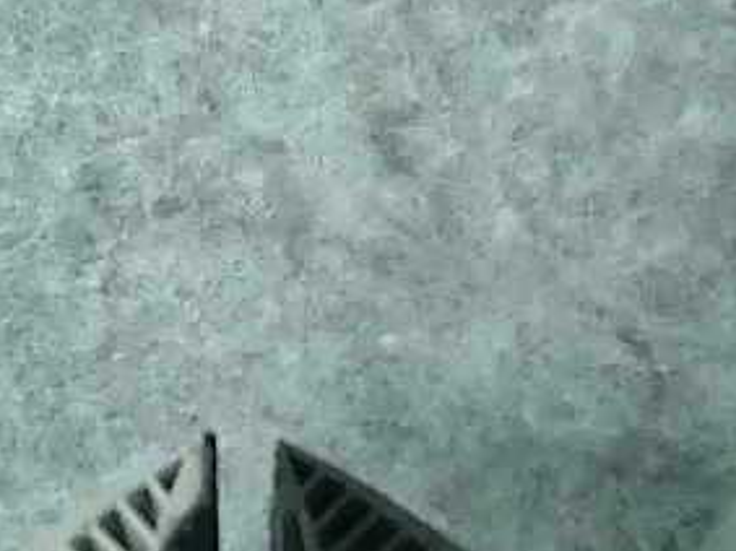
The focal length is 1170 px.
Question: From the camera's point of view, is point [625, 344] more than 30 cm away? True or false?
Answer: false

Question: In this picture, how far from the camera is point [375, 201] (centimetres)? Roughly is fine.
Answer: 15 cm

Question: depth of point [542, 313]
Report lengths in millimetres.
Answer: 146 mm

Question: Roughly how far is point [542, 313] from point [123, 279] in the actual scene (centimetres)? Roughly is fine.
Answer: 5 cm

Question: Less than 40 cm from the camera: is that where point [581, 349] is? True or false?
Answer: true

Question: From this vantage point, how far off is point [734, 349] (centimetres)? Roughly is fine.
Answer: 14 cm

